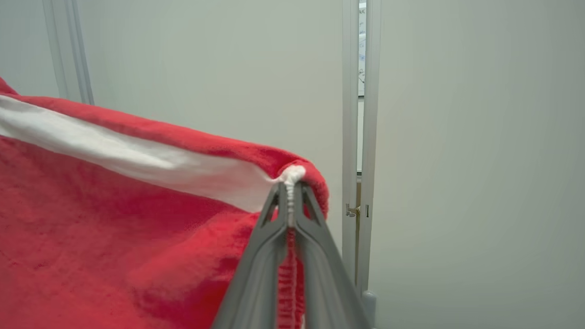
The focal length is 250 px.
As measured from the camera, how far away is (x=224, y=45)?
0.729 metres

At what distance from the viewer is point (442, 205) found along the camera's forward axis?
0.599 metres

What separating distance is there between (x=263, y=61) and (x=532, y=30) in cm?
58.5

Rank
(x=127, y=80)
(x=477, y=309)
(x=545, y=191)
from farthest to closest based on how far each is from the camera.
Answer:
(x=127, y=80) → (x=477, y=309) → (x=545, y=191)

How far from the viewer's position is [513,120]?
0.521 meters

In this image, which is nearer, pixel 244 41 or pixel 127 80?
pixel 244 41

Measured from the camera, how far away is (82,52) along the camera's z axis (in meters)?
0.928

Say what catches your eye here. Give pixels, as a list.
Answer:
- garment (82,215)

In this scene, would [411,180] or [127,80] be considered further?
[127,80]

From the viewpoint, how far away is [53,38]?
0.819 meters

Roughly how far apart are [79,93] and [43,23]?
251 mm

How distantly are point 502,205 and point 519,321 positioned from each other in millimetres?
289

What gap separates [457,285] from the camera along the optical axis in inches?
24.27

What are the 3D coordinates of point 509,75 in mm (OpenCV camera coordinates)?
(437, -180, 511)

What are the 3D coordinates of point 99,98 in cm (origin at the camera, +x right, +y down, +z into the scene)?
(-76.0, -26.3, 95.0)

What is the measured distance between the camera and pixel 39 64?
823 mm

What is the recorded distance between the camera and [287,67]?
26.65 inches

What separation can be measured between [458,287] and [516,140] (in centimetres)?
36.7
